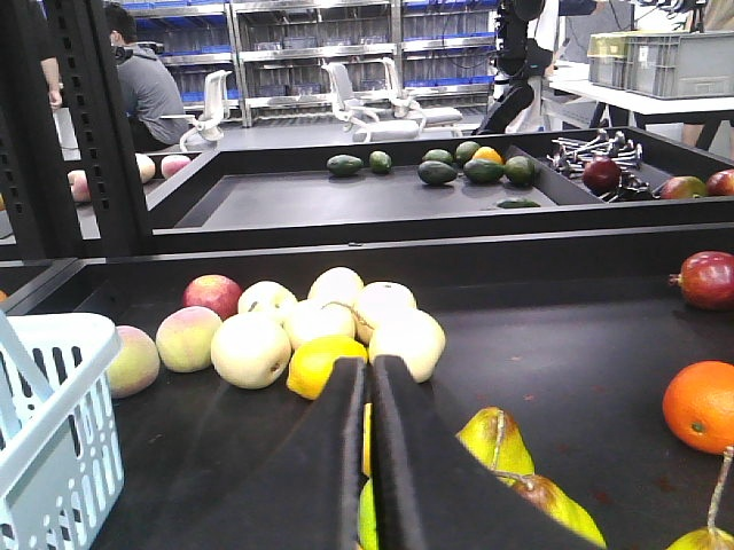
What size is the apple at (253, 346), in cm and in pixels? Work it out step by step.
Actual size ≈ 8.1 cm
Opposite edges: (223, 377), (277, 323)
Apparent size = √((277 - 223)² + (377 - 323)²) = 76 px
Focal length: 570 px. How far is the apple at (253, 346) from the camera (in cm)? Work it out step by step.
Distance = focal length × actual size / apparent size = 570 × 8.1 / 76 = 60.8 cm
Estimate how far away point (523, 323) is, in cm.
73.4
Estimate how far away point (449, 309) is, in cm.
78.2
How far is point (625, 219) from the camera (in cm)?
92.3
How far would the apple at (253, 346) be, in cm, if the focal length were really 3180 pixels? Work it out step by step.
Distance = focal length × actual size / apparent size = 3180 × 8.1 / 76 = 338.9 cm
